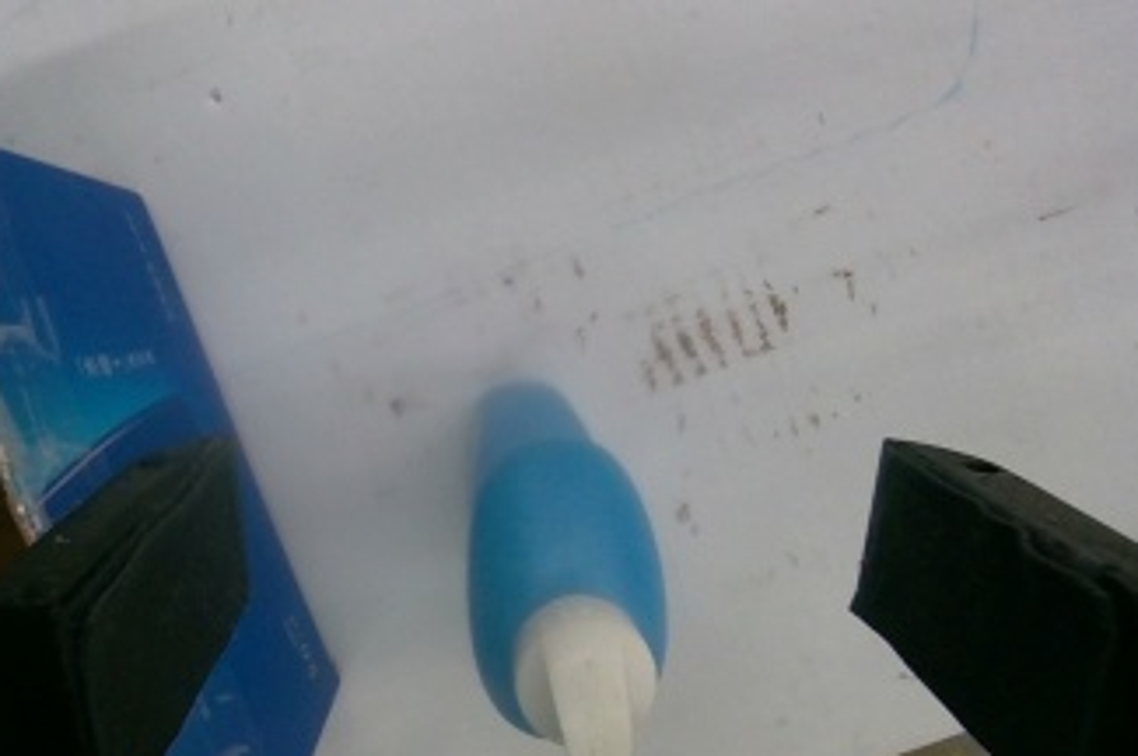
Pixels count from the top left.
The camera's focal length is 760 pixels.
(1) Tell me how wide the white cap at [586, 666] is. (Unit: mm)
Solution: 31 mm
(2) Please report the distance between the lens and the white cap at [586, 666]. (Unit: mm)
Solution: 168 mm
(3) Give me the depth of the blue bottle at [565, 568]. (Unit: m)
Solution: 0.193 m
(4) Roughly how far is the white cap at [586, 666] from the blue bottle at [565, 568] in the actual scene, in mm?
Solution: 30 mm
